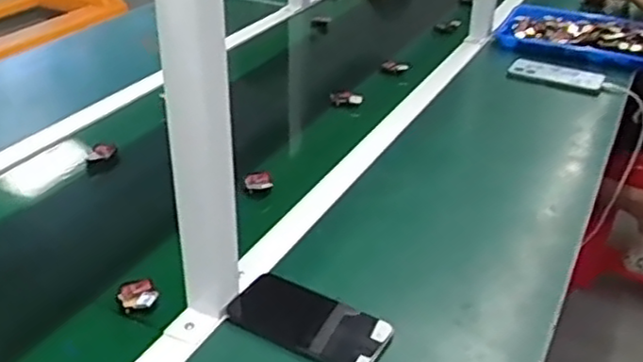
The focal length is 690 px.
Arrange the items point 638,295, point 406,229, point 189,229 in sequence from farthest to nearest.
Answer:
point 638,295 > point 406,229 > point 189,229

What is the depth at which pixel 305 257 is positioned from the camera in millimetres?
806

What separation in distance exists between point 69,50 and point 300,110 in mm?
530

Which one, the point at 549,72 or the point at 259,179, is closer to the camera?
the point at 259,179

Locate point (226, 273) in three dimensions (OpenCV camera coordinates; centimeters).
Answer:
(-9.2, 9.0, 66.9)

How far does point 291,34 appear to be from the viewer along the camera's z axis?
151.2 cm

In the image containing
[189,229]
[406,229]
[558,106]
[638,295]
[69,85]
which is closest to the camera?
[189,229]

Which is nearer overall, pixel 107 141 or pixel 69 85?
pixel 107 141

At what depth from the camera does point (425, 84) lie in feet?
4.383

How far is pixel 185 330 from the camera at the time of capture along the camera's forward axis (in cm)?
67.0

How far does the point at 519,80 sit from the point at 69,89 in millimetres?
795

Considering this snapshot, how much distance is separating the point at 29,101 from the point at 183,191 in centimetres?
83.3

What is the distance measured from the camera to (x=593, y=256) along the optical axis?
1604mm

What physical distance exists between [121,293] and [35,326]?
32.5 cm

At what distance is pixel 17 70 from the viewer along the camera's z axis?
1299 mm

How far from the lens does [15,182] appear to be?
3.015 feet

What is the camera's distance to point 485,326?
683 millimetres

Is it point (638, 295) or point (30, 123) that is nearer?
point (30, 123)

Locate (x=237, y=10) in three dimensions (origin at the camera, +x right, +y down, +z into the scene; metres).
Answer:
(-0.194, -0.392, 1.583)

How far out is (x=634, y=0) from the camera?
1.343 m

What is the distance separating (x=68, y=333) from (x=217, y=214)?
0.633ft

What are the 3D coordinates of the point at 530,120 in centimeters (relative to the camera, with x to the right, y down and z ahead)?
(33.4, -9.7, 110.2)

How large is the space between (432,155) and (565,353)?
775mm
